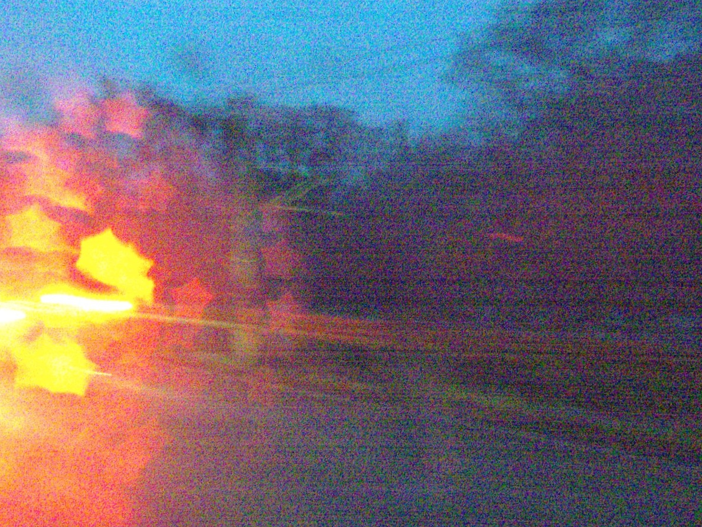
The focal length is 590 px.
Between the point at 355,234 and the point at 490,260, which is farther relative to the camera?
the point at 355,234

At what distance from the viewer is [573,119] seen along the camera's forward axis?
3177 centimetres

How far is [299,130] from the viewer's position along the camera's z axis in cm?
4900

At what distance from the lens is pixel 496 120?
34547 mm

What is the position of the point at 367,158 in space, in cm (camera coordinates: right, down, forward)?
(139, -886, 5088)

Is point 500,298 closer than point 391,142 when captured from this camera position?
Yes

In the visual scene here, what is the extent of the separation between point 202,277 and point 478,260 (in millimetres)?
25146

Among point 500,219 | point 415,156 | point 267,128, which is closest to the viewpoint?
point 500,219

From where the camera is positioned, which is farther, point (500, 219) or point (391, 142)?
point (391, 142)

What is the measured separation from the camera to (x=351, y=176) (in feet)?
176

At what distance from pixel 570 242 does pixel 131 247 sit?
3632 centimetres

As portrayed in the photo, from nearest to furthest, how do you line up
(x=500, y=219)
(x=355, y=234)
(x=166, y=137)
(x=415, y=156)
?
1. (x=500, y=219)
2. (x=355, y=234)
3. (x=415, y=156)
4. (x=166, y=137)

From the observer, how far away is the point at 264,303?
7814 mm

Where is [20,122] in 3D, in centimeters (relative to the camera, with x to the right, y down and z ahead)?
(-3012, -1250, 5139)

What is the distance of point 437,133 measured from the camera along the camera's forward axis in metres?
45.7

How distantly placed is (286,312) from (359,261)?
27147mm

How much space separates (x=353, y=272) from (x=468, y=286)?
38.3 feet

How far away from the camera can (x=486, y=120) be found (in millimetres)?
39178

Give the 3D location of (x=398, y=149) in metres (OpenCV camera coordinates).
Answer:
(4.37, -10.29, 54.92)

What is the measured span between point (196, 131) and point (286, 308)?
1729 inches

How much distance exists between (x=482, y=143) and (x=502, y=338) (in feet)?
115

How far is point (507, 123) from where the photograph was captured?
118 feet

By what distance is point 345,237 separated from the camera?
38.5 meters
